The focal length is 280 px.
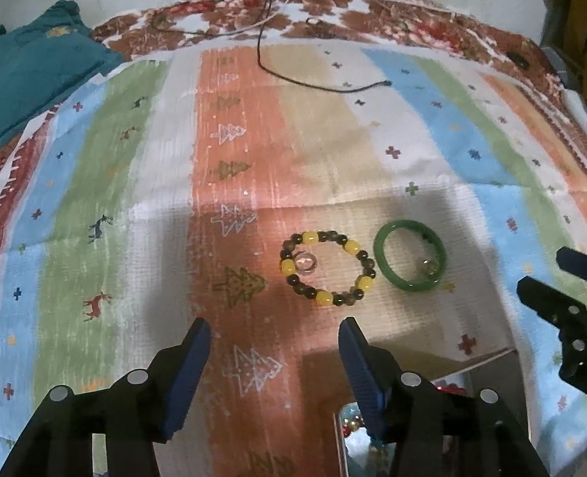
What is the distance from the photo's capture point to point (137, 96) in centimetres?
36.6

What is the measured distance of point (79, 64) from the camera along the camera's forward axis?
1.282ft

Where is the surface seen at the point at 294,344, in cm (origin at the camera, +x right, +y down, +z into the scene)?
(0.2, 8.0, 20.3)

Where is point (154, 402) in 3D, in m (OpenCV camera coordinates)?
(-0.039, 0.047, 0.064)

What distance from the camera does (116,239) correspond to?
0.775 ft

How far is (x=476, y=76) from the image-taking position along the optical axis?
19.92 inches

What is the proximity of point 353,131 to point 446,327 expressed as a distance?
249 mm

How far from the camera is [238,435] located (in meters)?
0.160

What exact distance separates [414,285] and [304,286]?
10.1cm

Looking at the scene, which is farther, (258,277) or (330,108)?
(330,108)

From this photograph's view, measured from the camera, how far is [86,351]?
182 millimetres

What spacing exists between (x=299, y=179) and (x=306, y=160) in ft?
0.101

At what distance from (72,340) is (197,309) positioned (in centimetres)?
13.0

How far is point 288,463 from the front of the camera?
0.154 metres

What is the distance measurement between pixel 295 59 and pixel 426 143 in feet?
0.884

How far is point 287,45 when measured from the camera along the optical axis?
46.3cm

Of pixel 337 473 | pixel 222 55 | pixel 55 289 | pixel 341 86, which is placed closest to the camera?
pixel 337 473

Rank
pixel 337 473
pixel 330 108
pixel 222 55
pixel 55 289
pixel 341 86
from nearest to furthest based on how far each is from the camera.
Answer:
pixel 337 473 < pixel 55 289 < pixel 330 108 < pixel 341 86 < pixel 222 55

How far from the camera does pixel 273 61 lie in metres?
0.420

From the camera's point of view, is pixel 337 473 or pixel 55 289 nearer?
pixel 337 473

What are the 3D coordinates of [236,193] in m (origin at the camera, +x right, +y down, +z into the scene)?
(-0.055, -0.045, 0.272)

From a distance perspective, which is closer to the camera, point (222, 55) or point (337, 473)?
point (337, 473)

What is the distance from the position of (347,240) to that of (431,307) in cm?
9.9
